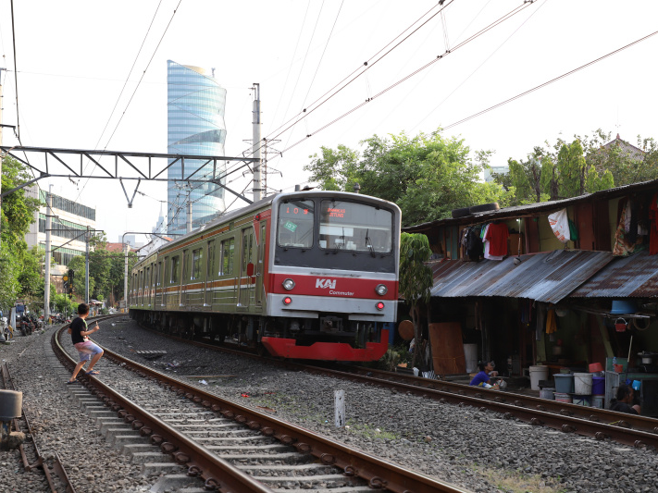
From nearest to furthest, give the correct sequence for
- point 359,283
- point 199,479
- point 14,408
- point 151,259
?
point 199,479, point 14,408, point 359,283, point 151,259

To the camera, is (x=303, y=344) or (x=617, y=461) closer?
(x=617, y=461)

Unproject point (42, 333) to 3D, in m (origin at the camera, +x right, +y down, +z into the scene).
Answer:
(-13.08, 3.97, 32.38)

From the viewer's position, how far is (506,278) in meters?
14.5

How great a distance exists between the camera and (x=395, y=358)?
1571 centimetres

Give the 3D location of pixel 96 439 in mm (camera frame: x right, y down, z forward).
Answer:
(-2242, 1868, 6853)

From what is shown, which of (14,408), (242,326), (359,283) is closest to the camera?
(14,408)

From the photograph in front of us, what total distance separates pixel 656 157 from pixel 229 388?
35.1 m

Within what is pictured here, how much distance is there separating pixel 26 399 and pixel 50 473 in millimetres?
4640

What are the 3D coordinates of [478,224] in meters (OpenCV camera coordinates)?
(3.60, -0.53, 16.91)

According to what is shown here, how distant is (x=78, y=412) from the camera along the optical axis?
8.49 metres

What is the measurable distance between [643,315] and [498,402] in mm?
3652

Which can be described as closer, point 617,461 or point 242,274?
point 617,461

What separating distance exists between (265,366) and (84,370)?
10.8 ft

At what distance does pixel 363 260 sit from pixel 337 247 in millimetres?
543

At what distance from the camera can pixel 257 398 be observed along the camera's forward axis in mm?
9982

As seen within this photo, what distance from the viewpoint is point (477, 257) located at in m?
17.2

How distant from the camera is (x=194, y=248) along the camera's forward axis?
1861cm

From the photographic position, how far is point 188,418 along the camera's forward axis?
25.9 ft

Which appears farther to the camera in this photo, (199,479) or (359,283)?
(359,283)

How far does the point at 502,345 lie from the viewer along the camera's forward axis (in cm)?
1670

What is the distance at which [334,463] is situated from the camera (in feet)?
18.2

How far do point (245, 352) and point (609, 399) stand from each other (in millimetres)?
8022
